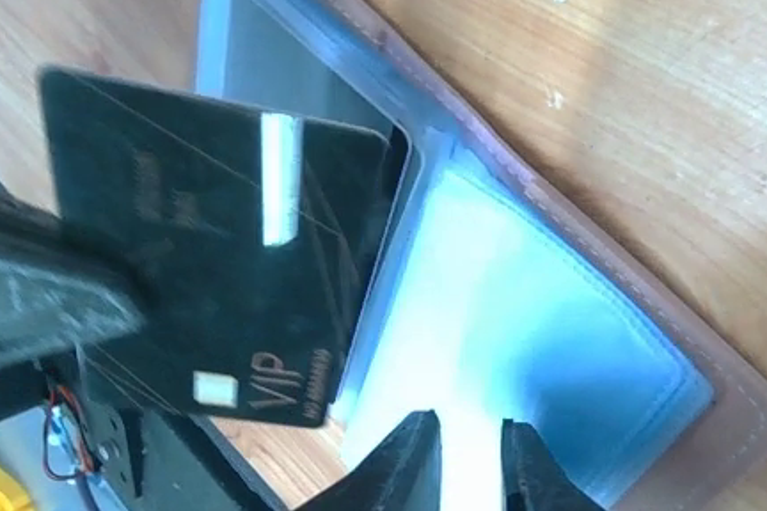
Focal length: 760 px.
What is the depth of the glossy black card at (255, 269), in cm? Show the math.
True size: about 5.7 cm
Edge pixels: (67, 232), (364, 291)
Size in pixels = sqrt((364 - 67)^2 + (291 - 232)^2) = 303 px
Distance = focal length * true size / size in pixels = 760 * 5.7 / 303 = 14.3 cm
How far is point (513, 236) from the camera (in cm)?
13.4
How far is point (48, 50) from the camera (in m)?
0.263
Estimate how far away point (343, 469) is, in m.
0.229
